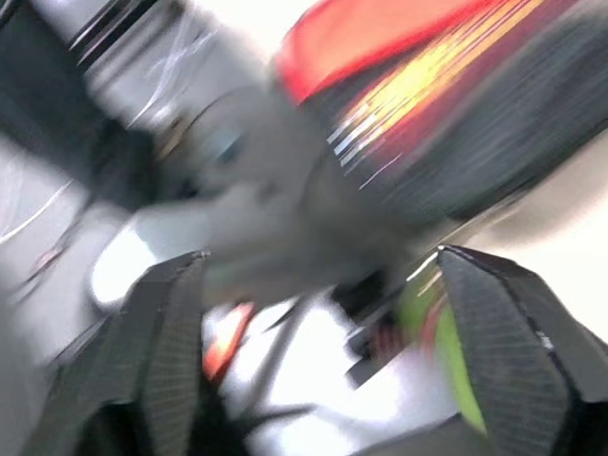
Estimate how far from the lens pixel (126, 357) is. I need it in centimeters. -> 6.5 centimeters.
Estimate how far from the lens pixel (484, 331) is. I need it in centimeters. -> 8.7 centimeters.
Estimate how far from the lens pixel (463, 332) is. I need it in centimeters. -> 9.9 centimeters.
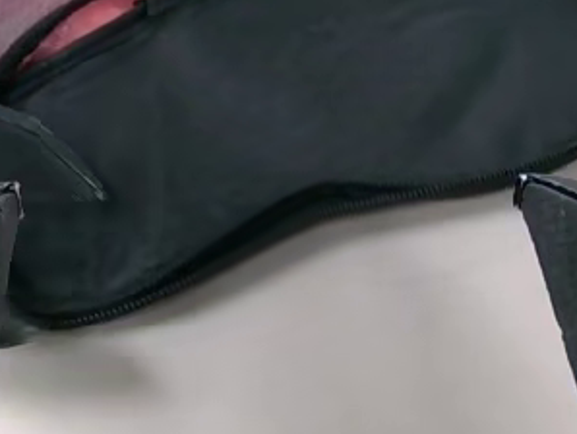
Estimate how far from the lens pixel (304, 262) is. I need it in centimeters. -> 22.9 centimeters.
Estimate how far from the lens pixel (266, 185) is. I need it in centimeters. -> 23.5 centimeters.
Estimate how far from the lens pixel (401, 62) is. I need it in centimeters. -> 27.9 centimeters.
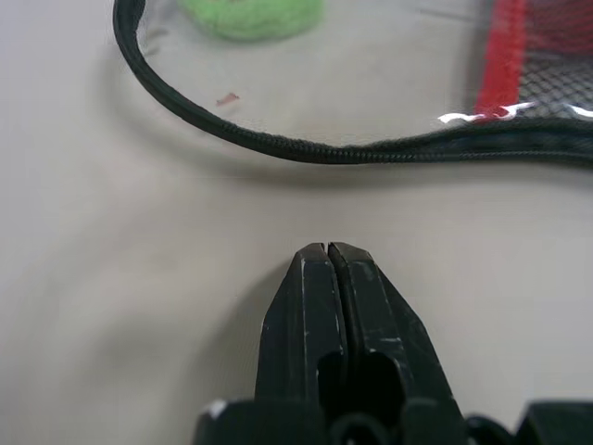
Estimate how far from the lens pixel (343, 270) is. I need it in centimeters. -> 7.6 centimeters.
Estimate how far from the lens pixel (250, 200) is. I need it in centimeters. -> 11.6 centimeters.
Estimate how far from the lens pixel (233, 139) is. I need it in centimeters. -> 12.1 centimeters.
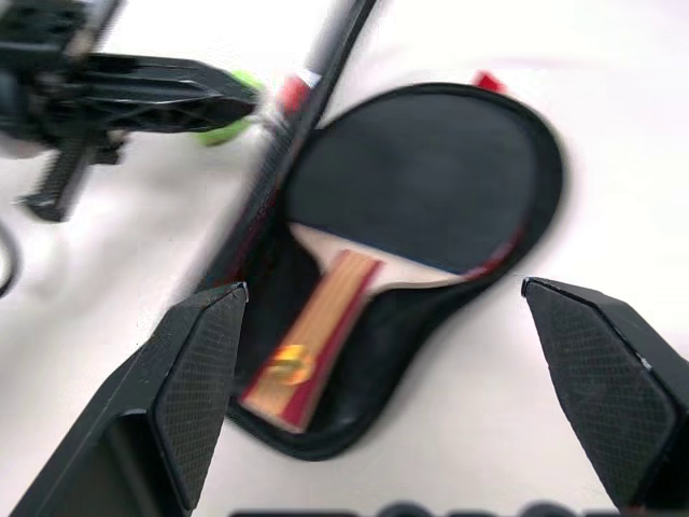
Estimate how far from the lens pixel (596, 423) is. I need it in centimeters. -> 7.5 centimeters.
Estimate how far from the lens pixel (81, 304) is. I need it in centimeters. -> 27.9 centimeters.
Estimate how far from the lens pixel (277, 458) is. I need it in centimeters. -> 20.0 centimeters.
